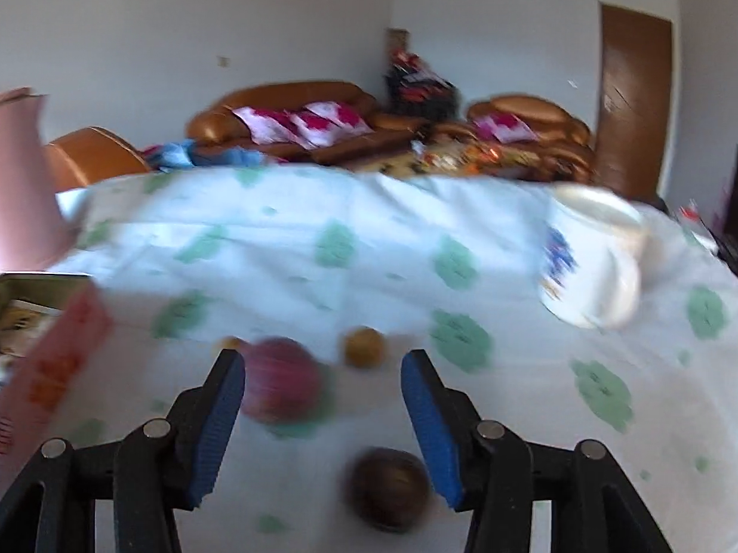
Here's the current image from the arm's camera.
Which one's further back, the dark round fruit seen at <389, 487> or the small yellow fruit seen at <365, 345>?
The small yellow fruit.
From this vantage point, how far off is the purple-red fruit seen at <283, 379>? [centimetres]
17.5 cm.
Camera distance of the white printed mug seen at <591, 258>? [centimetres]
22.0 cm.
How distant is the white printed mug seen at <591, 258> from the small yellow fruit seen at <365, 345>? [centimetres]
18.3 cm.
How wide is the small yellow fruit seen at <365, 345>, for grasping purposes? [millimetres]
28 mm.
